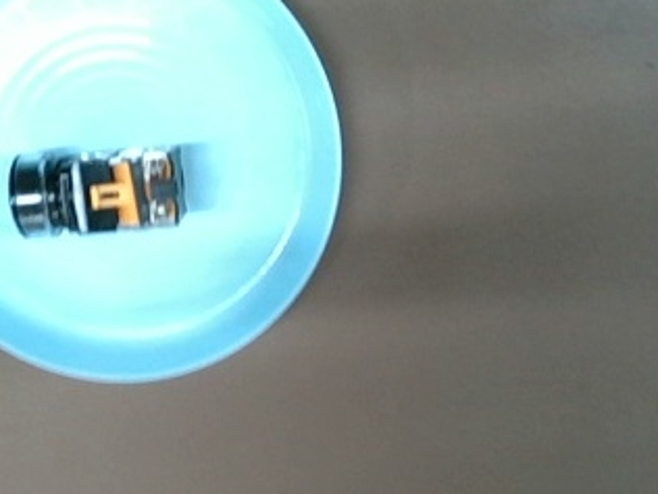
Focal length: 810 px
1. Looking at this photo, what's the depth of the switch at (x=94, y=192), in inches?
11.9 in.
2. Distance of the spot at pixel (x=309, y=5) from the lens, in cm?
33.1 cm.
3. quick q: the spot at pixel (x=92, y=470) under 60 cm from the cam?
Yes.
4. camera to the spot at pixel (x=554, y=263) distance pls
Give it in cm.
36.9 cm.
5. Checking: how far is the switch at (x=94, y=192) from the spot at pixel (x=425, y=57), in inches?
5.7 in.
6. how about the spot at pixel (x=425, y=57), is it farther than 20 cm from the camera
Yes.
